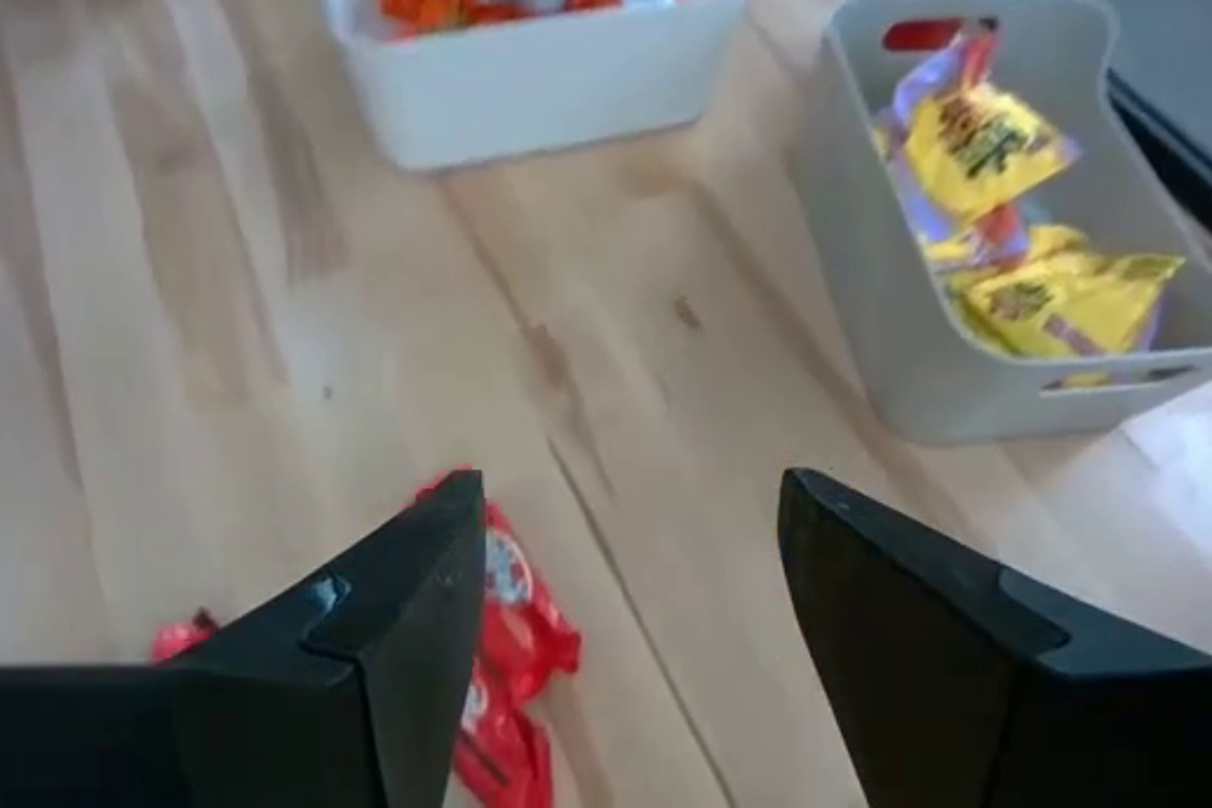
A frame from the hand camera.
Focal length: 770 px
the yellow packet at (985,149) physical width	58 millimeters
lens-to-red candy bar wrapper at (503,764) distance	245 millimeters
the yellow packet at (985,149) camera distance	325 millimeters
